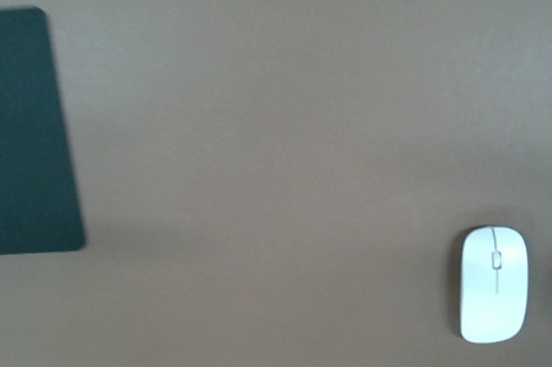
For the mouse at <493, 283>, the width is 59 mm.
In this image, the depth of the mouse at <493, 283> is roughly 414 mm.
